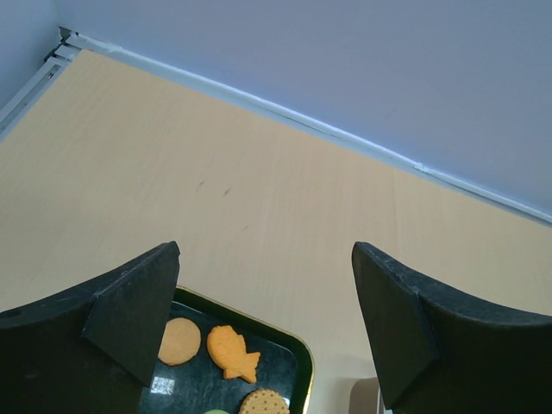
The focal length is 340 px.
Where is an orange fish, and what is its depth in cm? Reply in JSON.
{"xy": [228, 354], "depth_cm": 31.6}
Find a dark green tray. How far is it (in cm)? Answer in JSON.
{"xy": [192, 387], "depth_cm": 30.8}
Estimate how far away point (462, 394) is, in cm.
6.6
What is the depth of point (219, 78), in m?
0.515
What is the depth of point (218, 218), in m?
0.405
